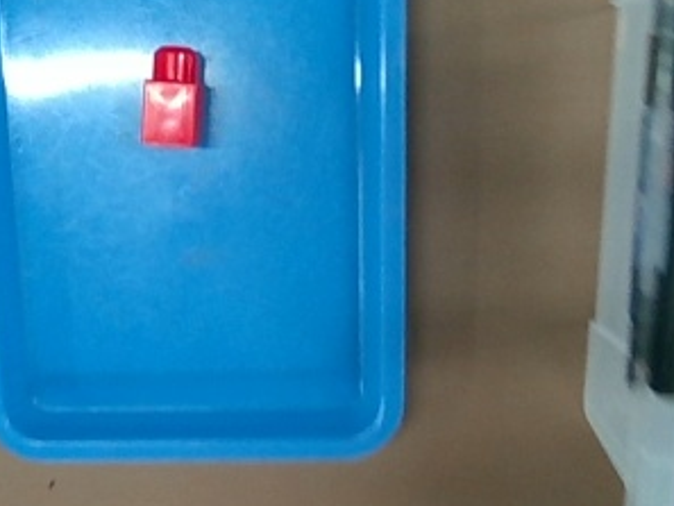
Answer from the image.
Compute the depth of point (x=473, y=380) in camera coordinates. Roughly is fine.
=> 570 mm.
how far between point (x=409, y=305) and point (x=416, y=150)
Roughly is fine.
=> 96 mm.
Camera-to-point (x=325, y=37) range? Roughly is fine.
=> 532 mm.
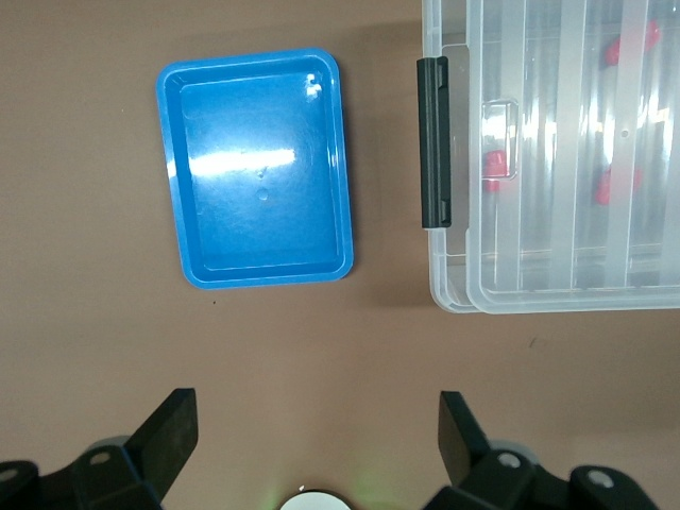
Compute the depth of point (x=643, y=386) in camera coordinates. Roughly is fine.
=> 674 mm.
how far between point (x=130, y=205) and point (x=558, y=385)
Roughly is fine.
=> 752 mm.
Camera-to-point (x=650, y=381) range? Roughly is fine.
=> 672 mm.
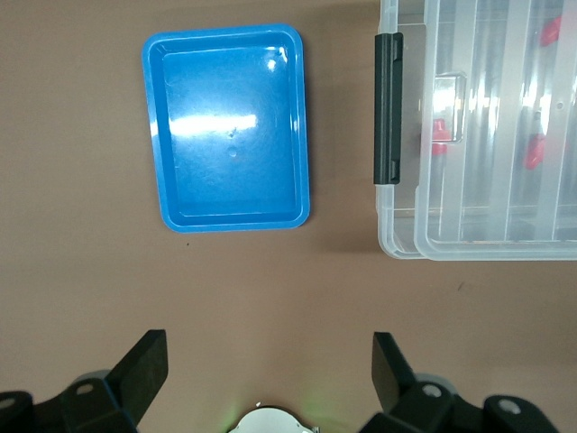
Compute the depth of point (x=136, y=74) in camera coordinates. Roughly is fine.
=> 597 mm.
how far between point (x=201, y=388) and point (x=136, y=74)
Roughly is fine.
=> 622 mm.
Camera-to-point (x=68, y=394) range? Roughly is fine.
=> 104 mm.
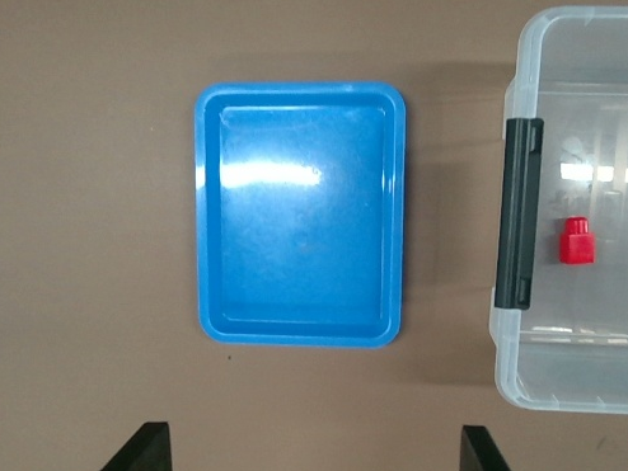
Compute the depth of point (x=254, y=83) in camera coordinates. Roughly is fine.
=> 630 mm.
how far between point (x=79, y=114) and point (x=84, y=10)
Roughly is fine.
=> 132 mm.
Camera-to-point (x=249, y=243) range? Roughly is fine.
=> 668 mm.
